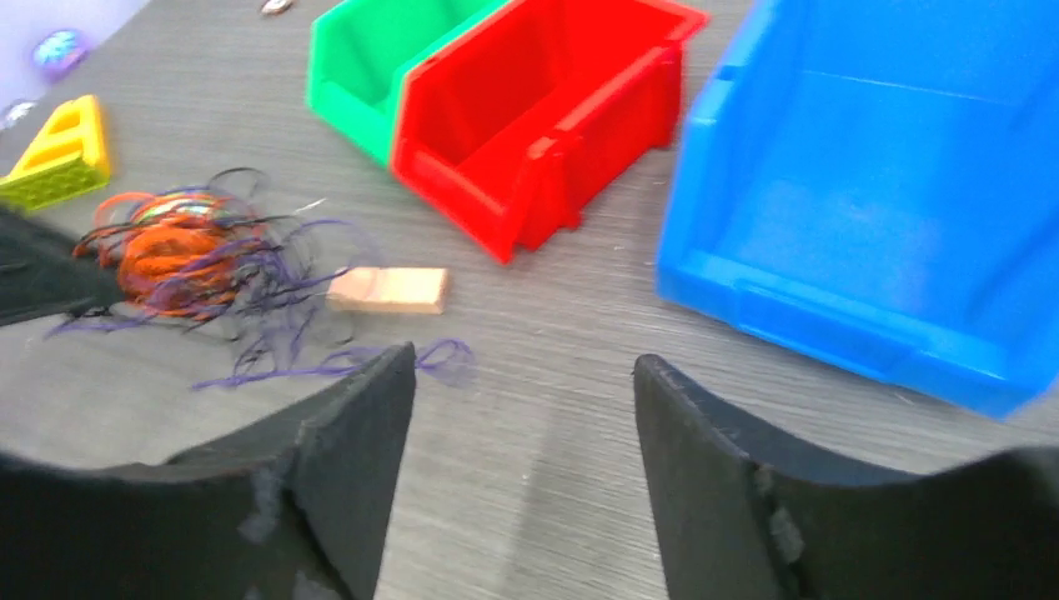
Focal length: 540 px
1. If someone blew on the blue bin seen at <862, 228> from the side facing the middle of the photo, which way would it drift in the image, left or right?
right
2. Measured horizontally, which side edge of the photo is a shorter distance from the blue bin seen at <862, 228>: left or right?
right
